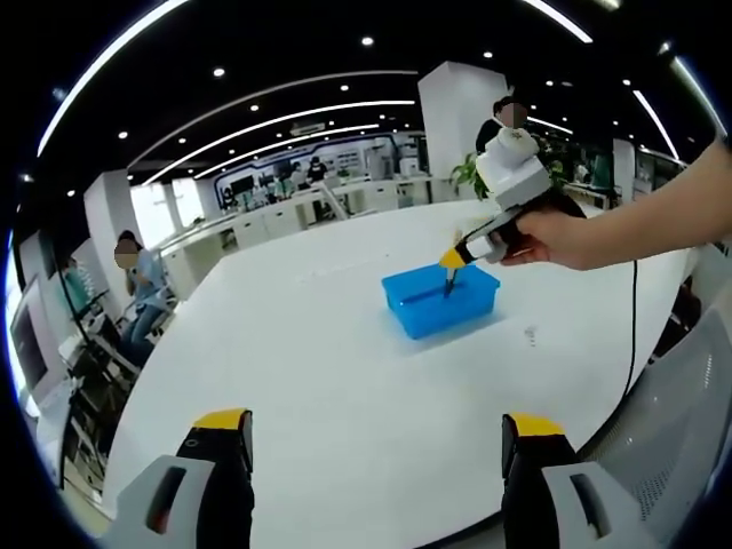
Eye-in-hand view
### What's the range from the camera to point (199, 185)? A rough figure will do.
438 centimeters

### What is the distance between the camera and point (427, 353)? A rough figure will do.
32 centimeters

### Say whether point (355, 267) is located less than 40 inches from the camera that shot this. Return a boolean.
True

